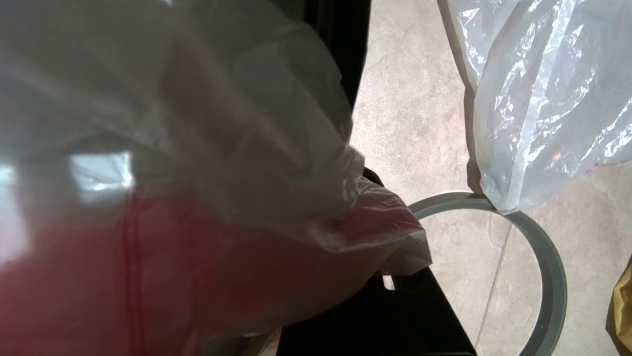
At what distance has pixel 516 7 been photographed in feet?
1.036

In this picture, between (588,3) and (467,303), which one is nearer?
(588,3)

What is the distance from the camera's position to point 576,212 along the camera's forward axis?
0.406 metres

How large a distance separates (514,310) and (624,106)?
237mm

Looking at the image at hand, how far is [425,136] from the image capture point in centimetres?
36.9

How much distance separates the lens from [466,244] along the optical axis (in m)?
0.394

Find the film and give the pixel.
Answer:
(368,228)

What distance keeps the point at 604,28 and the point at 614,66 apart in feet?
0.103

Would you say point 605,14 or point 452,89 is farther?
point 452,89

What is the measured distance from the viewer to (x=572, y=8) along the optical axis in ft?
0.974

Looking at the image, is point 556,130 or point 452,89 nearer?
point 556,130

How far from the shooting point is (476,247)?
1.300ft

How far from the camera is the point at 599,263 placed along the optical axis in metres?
0.420

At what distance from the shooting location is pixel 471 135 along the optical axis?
37.6 cm

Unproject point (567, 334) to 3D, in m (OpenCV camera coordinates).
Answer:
(0.295, 0.184, 0.430)

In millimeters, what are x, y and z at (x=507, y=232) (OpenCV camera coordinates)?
(205, 59, 399)

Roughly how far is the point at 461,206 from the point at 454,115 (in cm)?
9.3

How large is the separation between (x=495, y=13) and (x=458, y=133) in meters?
0.110
